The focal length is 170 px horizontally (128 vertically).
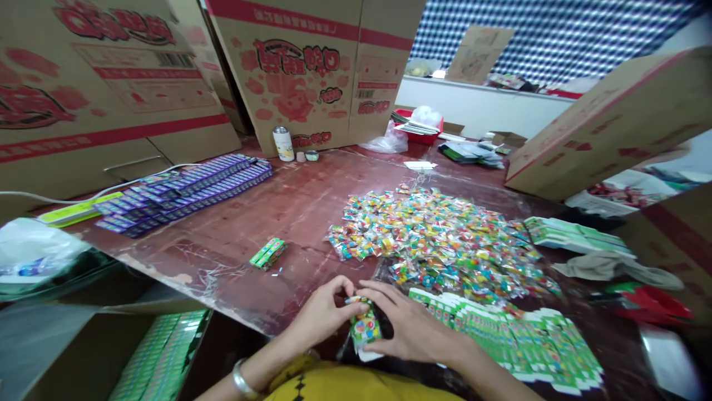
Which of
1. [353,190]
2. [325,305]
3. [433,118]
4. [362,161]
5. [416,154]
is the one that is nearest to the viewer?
[325,305]

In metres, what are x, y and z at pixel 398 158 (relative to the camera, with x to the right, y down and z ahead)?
(0.226, -0.318, 1.020)

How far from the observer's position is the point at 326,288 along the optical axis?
29.0cm

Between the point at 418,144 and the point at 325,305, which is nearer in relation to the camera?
the point at 325,305

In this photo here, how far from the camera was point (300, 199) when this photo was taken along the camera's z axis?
2.080 feet

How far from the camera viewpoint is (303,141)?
2.950ft

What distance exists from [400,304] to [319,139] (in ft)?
3.07

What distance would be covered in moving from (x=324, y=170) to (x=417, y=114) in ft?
3.32

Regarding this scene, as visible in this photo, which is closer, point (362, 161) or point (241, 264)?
point (241, 264)

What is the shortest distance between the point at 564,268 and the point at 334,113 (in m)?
1.15

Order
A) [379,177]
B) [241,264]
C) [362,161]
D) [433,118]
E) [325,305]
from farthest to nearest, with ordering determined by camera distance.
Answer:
[433,118] > [362,161] > [379,177] > [241,264] > [325,305]

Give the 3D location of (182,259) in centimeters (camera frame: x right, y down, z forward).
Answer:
(-43.6, 19.7, 42.8)

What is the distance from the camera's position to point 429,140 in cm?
124.8

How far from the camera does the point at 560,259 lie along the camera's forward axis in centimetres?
55.5

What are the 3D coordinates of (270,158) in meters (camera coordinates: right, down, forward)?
(-0.435, -0.262, 0.851)

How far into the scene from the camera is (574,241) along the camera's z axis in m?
0.55

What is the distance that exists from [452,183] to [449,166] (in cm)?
22.5

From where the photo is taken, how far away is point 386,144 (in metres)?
1.01

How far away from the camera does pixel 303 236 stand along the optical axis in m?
0.51

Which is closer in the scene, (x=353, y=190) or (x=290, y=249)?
(x=290, y=249)

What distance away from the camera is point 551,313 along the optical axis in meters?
0.41

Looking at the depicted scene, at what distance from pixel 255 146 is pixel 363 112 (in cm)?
65.9

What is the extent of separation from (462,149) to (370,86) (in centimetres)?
70.4
